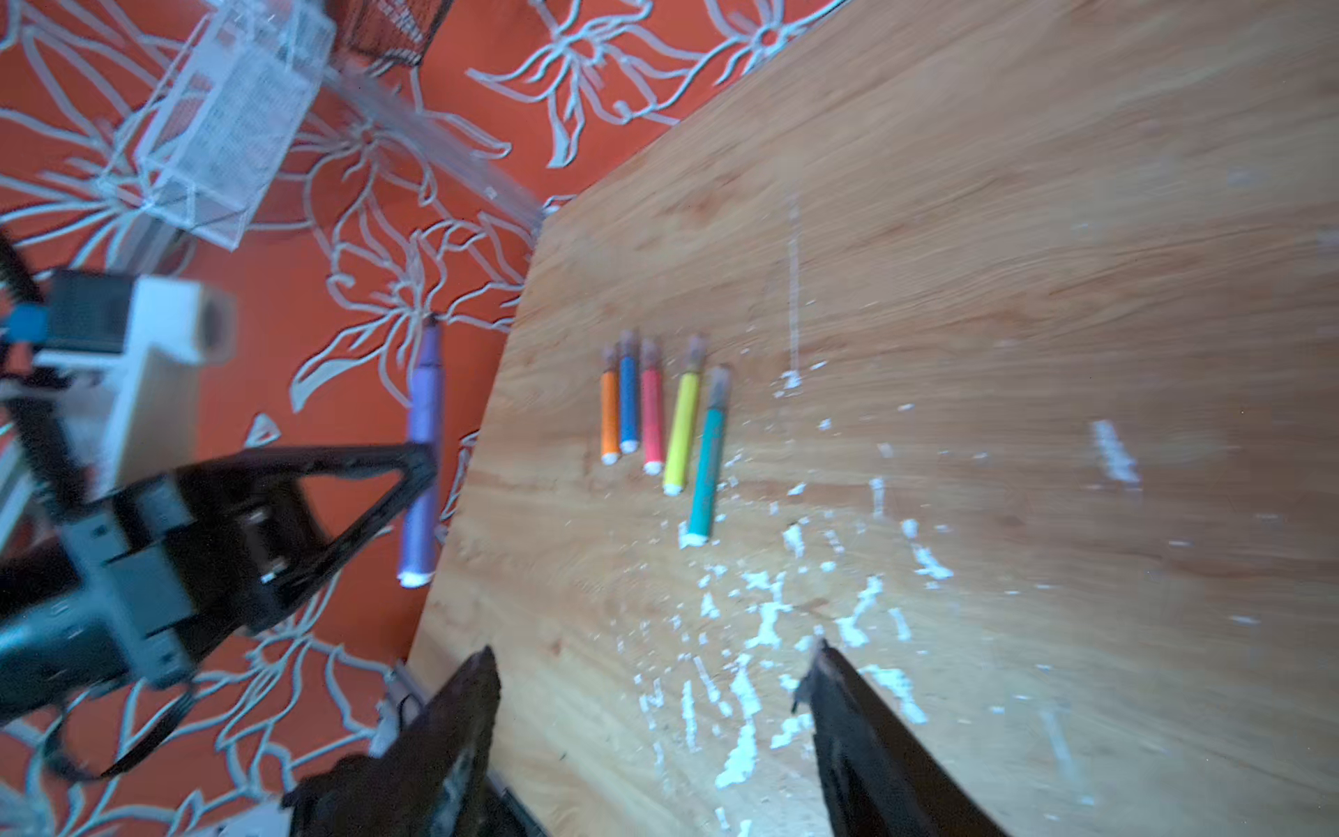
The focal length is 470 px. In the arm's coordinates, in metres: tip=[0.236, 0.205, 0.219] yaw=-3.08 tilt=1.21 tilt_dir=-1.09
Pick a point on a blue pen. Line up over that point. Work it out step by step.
Blue pen: at (630, 428)
Where the gripper would land: (976, 694)
Offset right in the image ≈ -0.222 m
Offset up in the image ≈ 0.214 m
Image right, in the arm's axes = (cos(yaw), sin(yaw)) = (cos(-3.08), sin(-3.08)) = (-0.998, -0.062)
Image up, in the arm's axes = (-sin(yaw), cos(yaw)) = (0.062, -0.998)
Move = offset right × image right + offset up × image up = -0.222 × (-0.998, -0.062) + 0.214 × (0.062, -0.998) = (0.235, -0.200) m
New position = tip + move = (0.236, 0.205) + (0.235, -0.200) = (0.471, 0.005) m
Distance to move = √(0.235² + (-0.200)²) = 0.309 m
Lined up already (within 0.02 m)? 0.309 ≥ 0.02, so no
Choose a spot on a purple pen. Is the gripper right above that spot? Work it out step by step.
Purple pen: at (425, 385)
Where the gripper would land: (976, 694)
Offset right in the image ≈ -0.129 m
Offset up in the image ≈ 0.119 m
Image right, in the arm's axes = (cos(yaw), sin(yaw)) = (cos(-3.08), sin(-3.08)) = (-0.998, -0.062)
Image up, in the arm's axes = (-sin(yaw), cos(yaw)) = (0.062, -0.998)
Move = offset right × image right + offset up × image up = -0.129 × (-0.998, -0.062) + 0.119 × (0.062, -0.998) = (0.136, -0.111) m
New position = tip + move = (0.236, 0.205) + (0.136, -0.111) = (0.372, 0.094) m
Distance to move = √(0.136² + (-0.111)²) = 0.176 m
Lined up (within 0.02 m)? 0.176 ≥ 0.02, so no
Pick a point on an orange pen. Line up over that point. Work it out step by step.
Orange pen: at (611, 356)
Where the gripper would land: (976, 694)
Offset right in the image ≈ -0.258 m
Offset up in the image ≈ 0.316 m
Image right, in the arm's axes = (cos(yaw), sin(yaw)) = (cos(-3.08), sin(-3.08)) = (-0.998, -0.062)
Image up, in the arm's axes = (-sin(yaw), cos(yaw)) = (0.062, -0.998)
Move = offset right × image right + offset up × image up = -0.258 × (-0.998, -0.062) + 0.316 × (0.062, -0.998) = (0.277, -0.299) m
New position = tip + move = (0.236, 0.205) + (0.277, -0.299) = (0.513, -0.094) m
Distance to move = √(0.277² + (-0.299)²) = 0.408 m
Lined up already (within 0.02 m)? 0.408 ≥ 0.02, so no
